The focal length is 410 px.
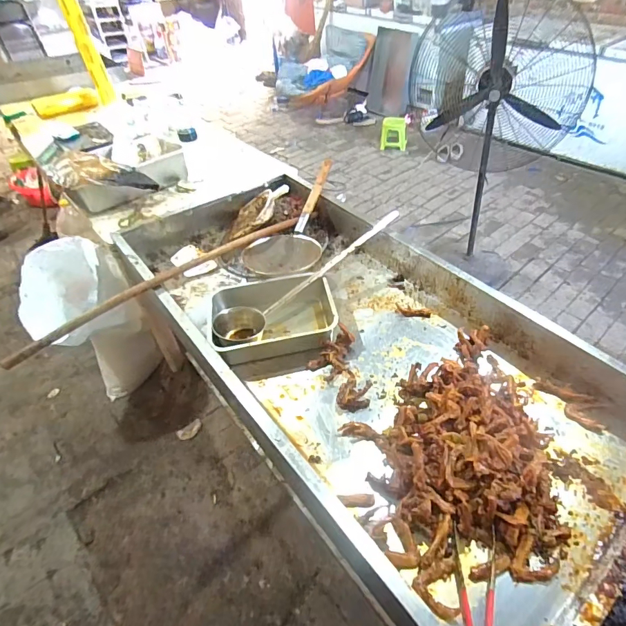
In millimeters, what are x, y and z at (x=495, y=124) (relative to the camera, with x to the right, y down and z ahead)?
(939, -955, 2009)

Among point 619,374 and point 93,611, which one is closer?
point 619,374

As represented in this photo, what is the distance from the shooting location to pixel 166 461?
73.18 inches

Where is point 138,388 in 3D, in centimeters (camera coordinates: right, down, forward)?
(-86.3, 39.3, 220.0)

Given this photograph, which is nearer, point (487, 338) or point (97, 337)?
point (487, 338)

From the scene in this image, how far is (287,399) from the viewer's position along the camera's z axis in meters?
1.176

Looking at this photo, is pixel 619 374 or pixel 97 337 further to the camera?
pixel 97 337

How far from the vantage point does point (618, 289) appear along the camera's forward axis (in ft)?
7.532

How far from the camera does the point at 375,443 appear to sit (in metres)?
1.043

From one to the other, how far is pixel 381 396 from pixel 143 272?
0.919 metres

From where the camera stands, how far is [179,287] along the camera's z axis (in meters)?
1.640

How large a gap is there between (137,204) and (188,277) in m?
0.529

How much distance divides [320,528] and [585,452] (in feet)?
3.292

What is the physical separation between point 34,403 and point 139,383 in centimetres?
48.8

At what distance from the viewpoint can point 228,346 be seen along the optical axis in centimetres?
125.9

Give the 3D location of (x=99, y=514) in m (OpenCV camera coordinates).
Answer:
(-0.821, 0.799, 1.711)

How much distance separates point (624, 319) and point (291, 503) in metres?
2.054

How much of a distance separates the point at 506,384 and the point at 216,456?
1.265m

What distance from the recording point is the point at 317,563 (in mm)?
1461

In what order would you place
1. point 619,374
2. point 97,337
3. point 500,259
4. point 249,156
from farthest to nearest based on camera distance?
point 500,259 → point 249,156 → point 97,337 → point 619,374

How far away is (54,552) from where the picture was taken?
1586 mm

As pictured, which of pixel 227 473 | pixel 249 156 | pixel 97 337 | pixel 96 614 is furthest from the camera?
pixel 249 156

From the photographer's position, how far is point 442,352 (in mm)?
1266
